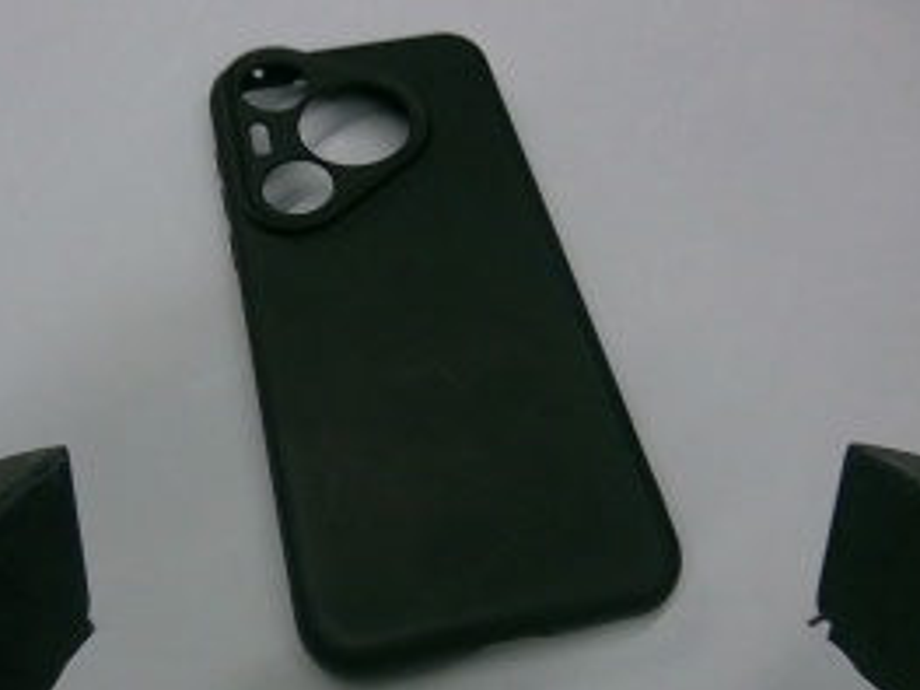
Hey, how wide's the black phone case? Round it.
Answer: 3 in
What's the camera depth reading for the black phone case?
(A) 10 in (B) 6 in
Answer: (B)
